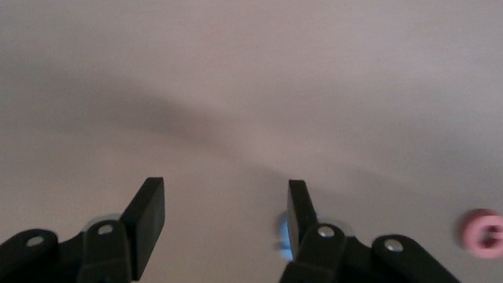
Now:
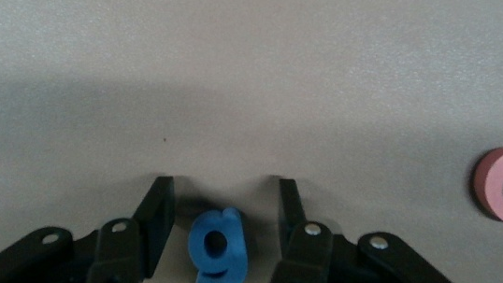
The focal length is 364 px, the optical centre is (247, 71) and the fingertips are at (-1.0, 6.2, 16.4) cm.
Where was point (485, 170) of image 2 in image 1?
[469, 222]
